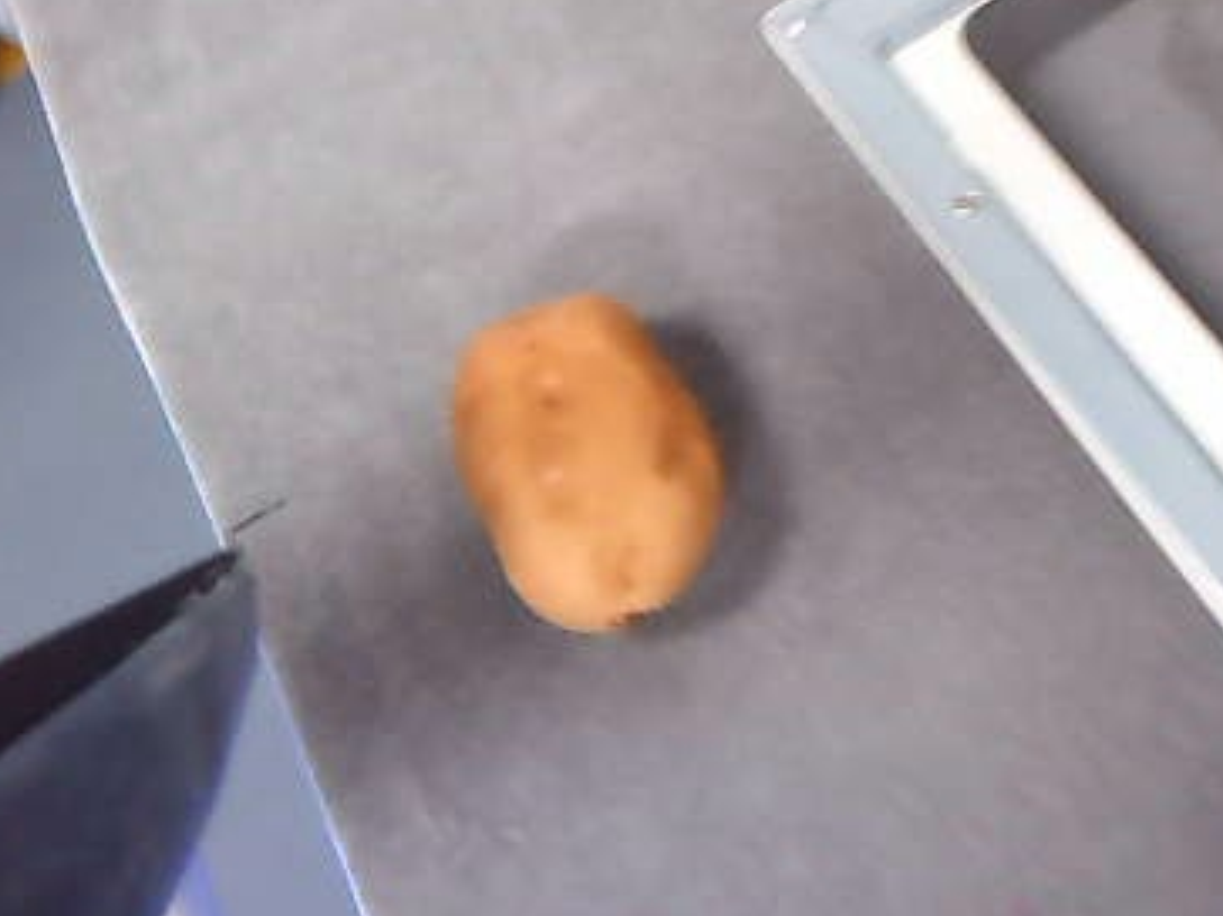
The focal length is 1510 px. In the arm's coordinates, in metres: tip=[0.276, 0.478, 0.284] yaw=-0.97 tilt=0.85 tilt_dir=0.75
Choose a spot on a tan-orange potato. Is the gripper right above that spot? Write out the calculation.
Tan-orange potato: pixel (584, 459)
Going straight down, the gripper lands at: (968, 895)
Error right in the image ≈ -0.088 m
Error up in the image ≈ 0.095 m
Image right, in the arm's axes = (cos(yaw), sin(yaw)) = (cos(-0.97), sin(-0.97)) = (0.565, -0.825)
Image up, in the arm's axes = (-sin(yaw), cos(yaw)) = (0.825, 0.565)
Move = error right × image right + error up × image up = -0.088 × (0.565, -0.825) + 0.095 × (0.825, 0.565) = (0.029, 0.126) m
New position = tip + move = (0.276, 0.478) + (0.029, 0.126) = (0.305, 0.604) m
Distance to move = √(0.029² + 0.126²) = 0.129 m
Lined up (within 0.02 m)? 0.129 ≥ 0.02, so no
